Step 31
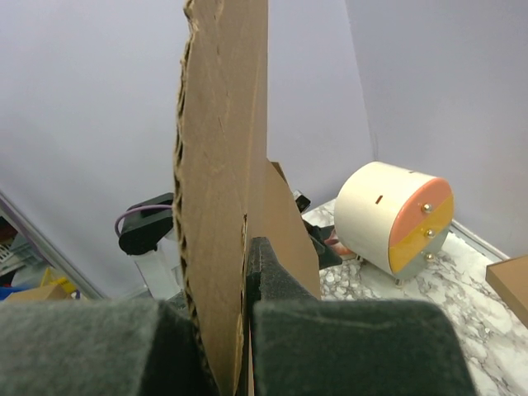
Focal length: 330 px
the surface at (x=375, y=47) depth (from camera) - 87.1 centimeters
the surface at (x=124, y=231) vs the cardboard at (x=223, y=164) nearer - the cardboard at (x=223, y=164)
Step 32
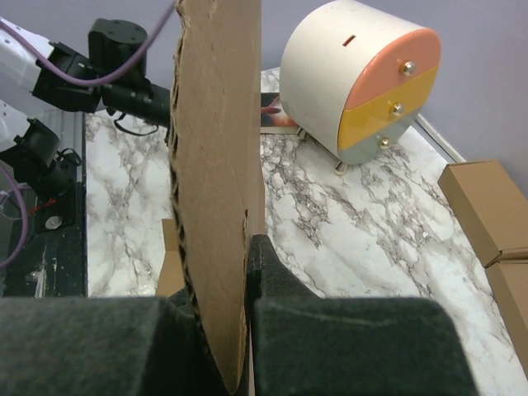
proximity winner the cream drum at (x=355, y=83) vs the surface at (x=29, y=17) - the cream drum at (x=355, y=83)
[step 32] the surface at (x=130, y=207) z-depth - 61.8 centimeters
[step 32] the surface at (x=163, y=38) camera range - 77.5 centimeters
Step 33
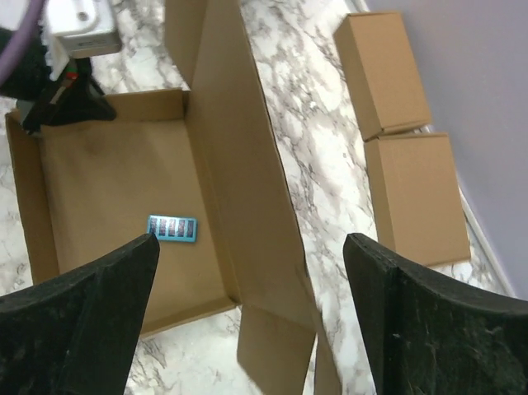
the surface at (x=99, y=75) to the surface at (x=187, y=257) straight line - 26.2 centimeters
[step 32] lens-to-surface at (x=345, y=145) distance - 54.6 centimeters
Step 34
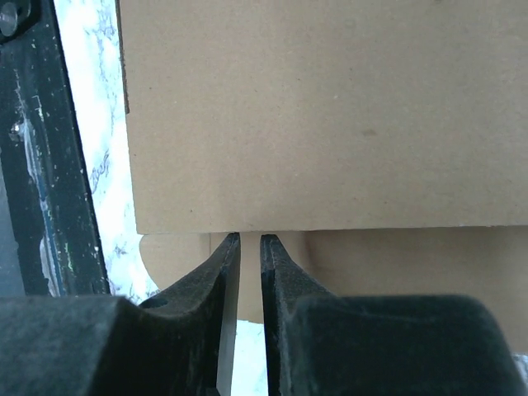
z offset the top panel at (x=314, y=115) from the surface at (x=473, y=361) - 8.8 centimeters
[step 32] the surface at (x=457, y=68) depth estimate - 61.4 centimeters
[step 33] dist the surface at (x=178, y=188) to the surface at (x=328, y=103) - 26.0 centimeters
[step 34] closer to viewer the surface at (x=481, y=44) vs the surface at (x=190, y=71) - the surface at (x=481, y=44)
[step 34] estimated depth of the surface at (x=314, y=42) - 11.5 centimeters
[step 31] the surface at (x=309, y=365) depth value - 3.0 centimeters
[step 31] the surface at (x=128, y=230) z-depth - 60.7 centimeters
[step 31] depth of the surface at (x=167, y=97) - 84.2 centimeters
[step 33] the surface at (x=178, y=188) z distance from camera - 42.4 centimeters
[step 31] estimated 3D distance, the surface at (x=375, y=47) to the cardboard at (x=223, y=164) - 93.1 centimeters
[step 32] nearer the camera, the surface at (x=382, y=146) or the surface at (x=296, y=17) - the surface at (x=382, y=146)
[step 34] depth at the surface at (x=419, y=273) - 15.5 centimeters
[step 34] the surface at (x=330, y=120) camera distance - 11.5 centimeters
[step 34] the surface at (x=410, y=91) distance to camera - 10.3 centimeters
